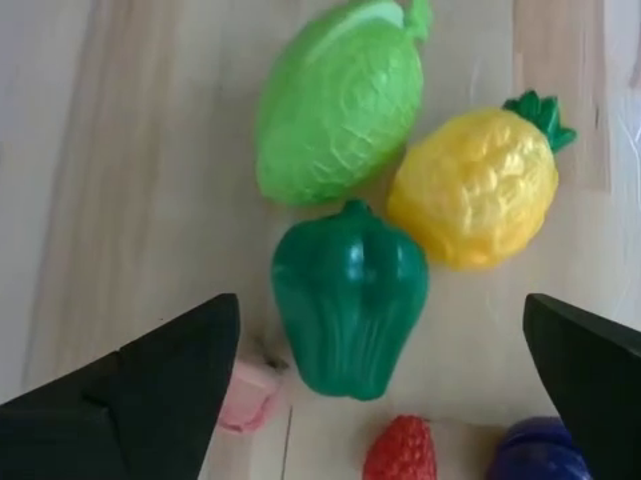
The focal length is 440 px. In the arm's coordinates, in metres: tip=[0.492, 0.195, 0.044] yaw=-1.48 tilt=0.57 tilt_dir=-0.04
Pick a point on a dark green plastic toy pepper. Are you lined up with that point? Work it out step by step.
Dark green plastic toy pepper: at (349, 318)
Where the gripper would land: (390, 312)
Offset right in the image ≈ -0.011 m
Offset up in the image ≈ -0.001 m
Image right, in the arm's axes = (cos(yaw), sin(yaw)) = (cos(-1.48), sin(-1.48)) = (0.091, -0.996)
Image up, in the arm's axes = (-sin(yaw), cos(yaw)) = (0.996, 0.091)
Move = offset right · image right + offset up · image up = -0.011 · (0.091, -0.996) + (-0.001) · (0.996, 0.091) = (-0.002, 0.011) m
Goal = tip + move = (0.492, 0.195) + (-0.002, 0.011) = (0.490, 0.206) m
Length of the move = √((-0.002)² + 0.011²) = 0.011 m
Lined up (within 0.02 m)? 0.011 < 0.02, so yes
